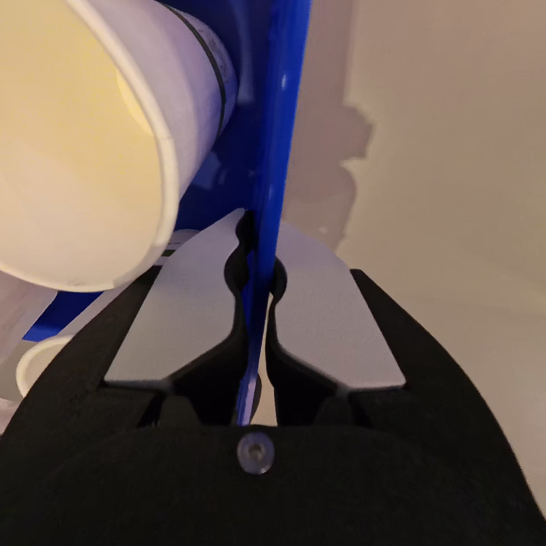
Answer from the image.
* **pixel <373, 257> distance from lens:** 8.2 inches
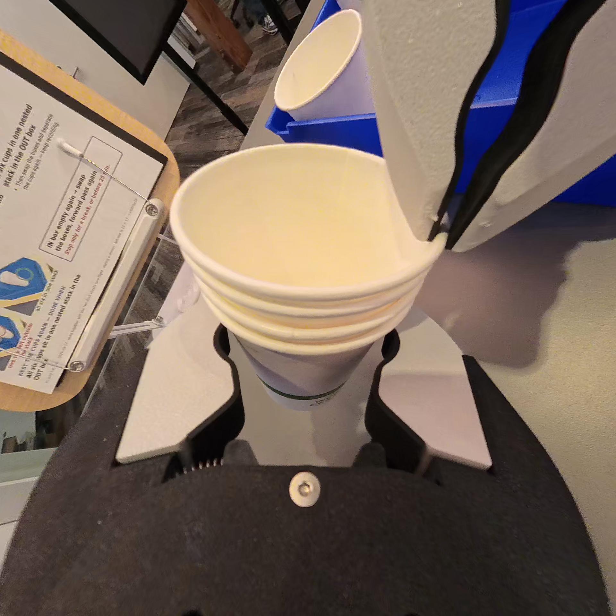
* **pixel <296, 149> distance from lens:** 4.3 inches
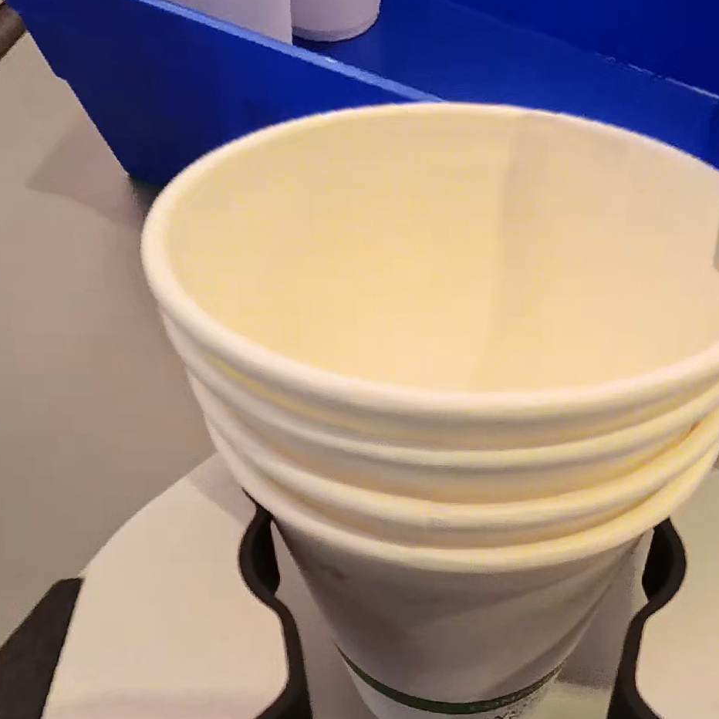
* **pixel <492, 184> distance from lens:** 4.9 inches
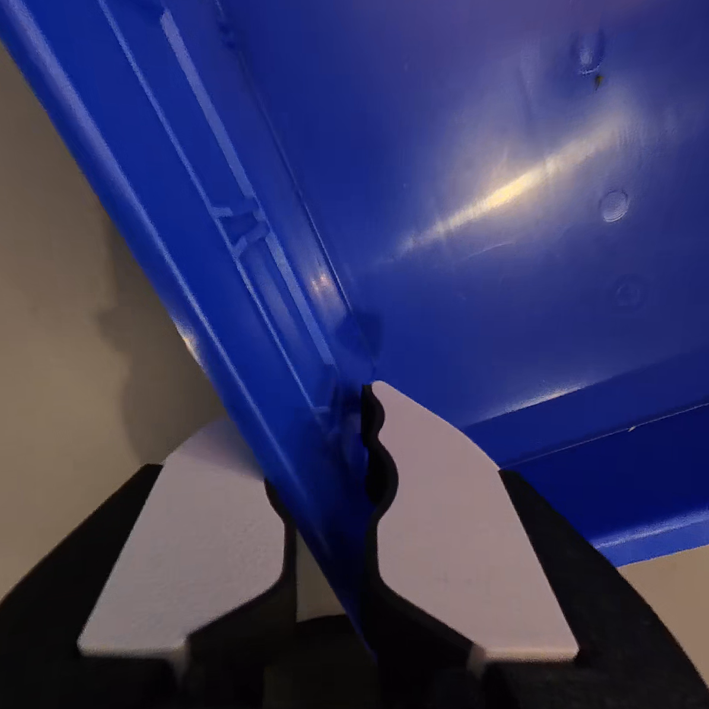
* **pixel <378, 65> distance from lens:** 6.1 inches
